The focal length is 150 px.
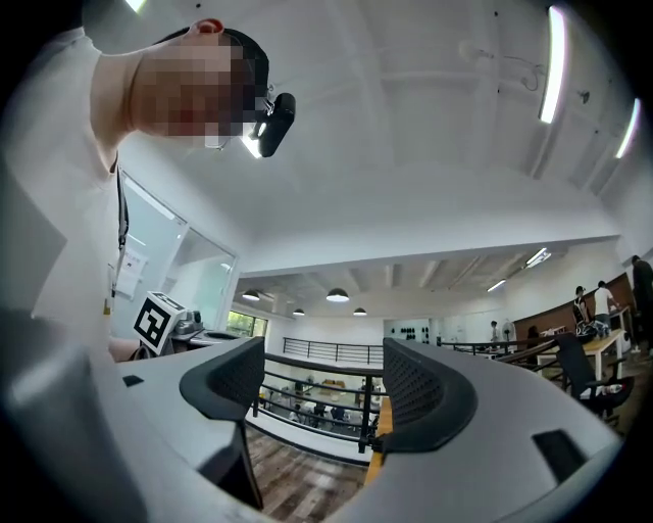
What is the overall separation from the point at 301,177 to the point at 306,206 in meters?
0.57

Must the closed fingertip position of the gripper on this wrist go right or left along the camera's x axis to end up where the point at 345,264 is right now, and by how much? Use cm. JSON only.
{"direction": "right", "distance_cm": 24.9}

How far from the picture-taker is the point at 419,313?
637.0cm

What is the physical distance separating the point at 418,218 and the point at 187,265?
3.18m

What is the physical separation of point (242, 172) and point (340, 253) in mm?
2395

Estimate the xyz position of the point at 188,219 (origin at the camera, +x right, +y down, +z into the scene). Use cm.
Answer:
(-190.3, -60.4, 168.0)

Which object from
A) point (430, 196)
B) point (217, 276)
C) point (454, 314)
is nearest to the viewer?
point (430, 196)

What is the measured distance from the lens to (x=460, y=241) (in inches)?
56.66

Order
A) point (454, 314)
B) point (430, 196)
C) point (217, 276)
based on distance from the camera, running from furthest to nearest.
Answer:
point (454, 314) → point (217, 276) → point (430, 196)

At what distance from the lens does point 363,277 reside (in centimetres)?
617.9

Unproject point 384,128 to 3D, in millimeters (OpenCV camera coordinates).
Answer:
(824, -1908, 1708)

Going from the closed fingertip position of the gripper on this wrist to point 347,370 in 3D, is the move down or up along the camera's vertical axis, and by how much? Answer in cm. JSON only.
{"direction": "down", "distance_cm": 101.8}

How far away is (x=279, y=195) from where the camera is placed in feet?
9.72

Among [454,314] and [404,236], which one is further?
[454,314]

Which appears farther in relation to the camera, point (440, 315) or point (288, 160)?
point (440, 315)

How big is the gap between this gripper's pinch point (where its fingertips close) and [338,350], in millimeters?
7804

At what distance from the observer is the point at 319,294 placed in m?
7.73

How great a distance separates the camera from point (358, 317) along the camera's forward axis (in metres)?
7.19

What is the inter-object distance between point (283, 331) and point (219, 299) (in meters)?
6.32

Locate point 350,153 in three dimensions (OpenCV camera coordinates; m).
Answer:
(0.387, -1.720, 2.133)

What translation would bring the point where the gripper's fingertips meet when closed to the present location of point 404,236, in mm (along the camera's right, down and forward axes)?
(953, -369, 1627)

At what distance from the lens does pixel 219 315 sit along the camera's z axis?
1970 millimetres

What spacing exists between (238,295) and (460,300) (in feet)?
31.38

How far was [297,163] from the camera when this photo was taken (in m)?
2.36

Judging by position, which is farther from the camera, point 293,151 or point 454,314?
point 454,314

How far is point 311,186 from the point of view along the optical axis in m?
2.75

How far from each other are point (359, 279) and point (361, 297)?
1591 millimetres
